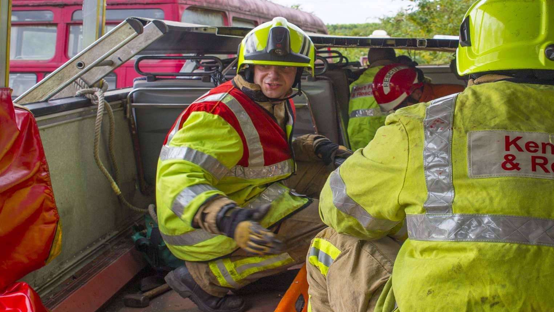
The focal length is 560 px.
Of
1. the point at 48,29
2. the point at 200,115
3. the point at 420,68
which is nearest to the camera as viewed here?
the point at 200,115

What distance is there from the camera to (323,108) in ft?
12.2

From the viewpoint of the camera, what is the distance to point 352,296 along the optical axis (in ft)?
5.94

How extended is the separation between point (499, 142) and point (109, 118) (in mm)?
2271

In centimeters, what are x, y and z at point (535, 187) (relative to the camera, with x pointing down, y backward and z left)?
(7, -130, -61)

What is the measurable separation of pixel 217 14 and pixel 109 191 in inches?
138

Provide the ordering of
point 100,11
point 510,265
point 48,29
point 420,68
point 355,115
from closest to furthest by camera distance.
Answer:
1. point 510,265
2. point 100,11
3. point 355,115
4. point 420,68
5. point 48,29

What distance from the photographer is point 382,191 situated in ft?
4.99

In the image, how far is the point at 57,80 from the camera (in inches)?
110

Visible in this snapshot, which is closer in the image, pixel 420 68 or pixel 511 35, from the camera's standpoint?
pixel 511 35

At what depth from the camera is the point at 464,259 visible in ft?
4.31

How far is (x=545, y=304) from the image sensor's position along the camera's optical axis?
128 centimetres

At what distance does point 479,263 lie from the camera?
1.30 metres

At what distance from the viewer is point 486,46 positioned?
1.55 m

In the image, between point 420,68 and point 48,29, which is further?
point 48,29

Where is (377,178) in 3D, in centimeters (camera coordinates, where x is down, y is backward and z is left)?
(6, -153, -28)

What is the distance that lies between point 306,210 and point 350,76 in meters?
1.66

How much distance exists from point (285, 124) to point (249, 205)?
0.56 m

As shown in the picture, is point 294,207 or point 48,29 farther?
point 48,29

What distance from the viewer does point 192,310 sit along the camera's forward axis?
2.92 meters

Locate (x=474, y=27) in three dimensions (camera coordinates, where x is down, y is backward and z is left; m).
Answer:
(-0.37, -1.61, -0.57)

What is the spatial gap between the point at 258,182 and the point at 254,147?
0.19 m

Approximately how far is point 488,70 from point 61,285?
212cm
